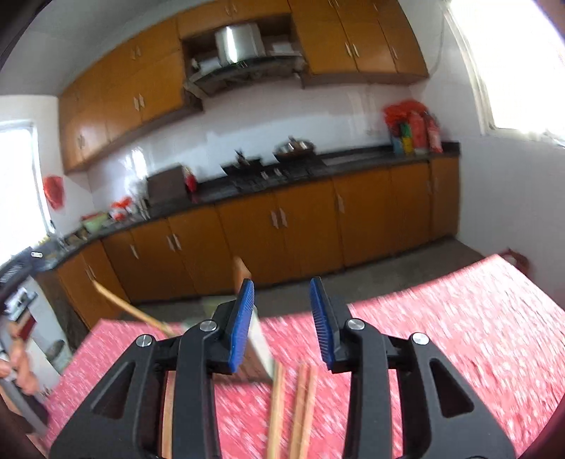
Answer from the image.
### The wooden chopsticks @ [304, 406]: more than 0.1 m from the lens or not?
Yes

### Give me the direct distance from the wooden chopsticks @ [304, 406] to the point at [115, 158]. Report lengths in m.
2.5

### hey which is further back, the point at [467, 251] or the point at [115, 158]
point at [115, 158]

### what depth is the point at [242, 82] at
Report lengths in m.
1.4

### I want to know how far the point at [423, 89] is from the camera. Report lengths in m.
1.4

### What distance separates the point at [334, 162] from the camera? Report lengths in m.
1.7

